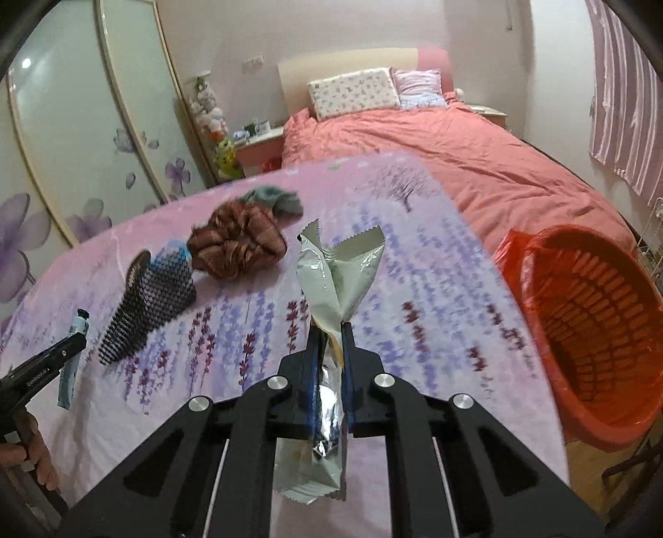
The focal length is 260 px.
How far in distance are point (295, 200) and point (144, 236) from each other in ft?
1.02

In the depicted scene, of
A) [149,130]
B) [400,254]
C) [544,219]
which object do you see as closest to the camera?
[400,254]

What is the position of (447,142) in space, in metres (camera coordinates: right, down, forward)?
(0.606, -0.670, 1.123)

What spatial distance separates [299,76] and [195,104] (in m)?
0.89

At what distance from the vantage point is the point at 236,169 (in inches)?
80.30

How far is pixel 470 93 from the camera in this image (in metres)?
1.78

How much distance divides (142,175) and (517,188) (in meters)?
1.99

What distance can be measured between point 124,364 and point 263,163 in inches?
77.44

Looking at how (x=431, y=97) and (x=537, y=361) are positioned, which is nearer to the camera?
(x=537, y=361)

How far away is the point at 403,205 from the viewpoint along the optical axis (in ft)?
0.95

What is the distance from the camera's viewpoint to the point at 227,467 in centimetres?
4.1

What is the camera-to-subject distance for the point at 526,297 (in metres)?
0.18

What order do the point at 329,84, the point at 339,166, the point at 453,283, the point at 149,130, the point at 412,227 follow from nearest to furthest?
the point at 453,283 → the point at 412,227 → the point at 339,166 → the point at 149,130 → the point at 329,84

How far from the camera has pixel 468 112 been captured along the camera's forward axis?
4.896 feet

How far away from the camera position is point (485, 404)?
0.418 ft

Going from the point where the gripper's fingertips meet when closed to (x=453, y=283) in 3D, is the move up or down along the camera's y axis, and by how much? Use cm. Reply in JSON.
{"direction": "up", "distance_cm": 2.5}

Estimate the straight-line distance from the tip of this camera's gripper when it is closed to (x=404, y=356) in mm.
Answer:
65

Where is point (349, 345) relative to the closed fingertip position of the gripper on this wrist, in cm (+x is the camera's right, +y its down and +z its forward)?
(0.5, -0.9, -3.8)

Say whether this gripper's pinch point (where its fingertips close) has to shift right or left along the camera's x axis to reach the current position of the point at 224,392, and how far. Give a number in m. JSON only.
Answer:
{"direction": "left", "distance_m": 0.081}

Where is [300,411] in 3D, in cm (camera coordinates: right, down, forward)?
(-0.8, 3.8, 6.1)

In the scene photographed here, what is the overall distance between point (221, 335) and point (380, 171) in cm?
30.8

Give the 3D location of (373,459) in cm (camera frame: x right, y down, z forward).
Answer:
(2.5, 11.3, 12.1)

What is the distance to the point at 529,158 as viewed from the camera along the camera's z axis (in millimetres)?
896

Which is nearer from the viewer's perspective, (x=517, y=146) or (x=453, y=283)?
(x=453, y=283)

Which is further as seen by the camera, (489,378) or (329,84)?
(329,84)

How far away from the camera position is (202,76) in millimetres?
1450

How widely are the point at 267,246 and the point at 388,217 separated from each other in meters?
0.14
